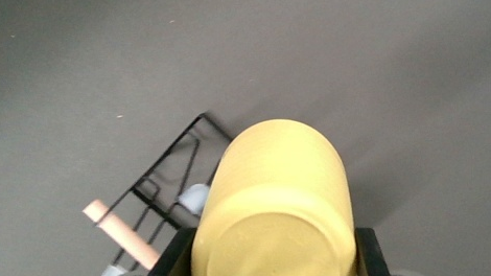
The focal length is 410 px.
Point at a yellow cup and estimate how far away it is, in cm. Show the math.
Position in the image: (274, 252)
Endpoints: (196, 233), (352, 233)
Span in the image = 352 − 196 = 156 px
Real span ≈ 5.2 cm
Depth = focal length × real span ÷ span in the image = 410 × 5.2 ÷ 156 = 13.7 cm
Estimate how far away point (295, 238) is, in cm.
13.1
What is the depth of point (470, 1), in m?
0.453
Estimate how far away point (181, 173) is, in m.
0.491
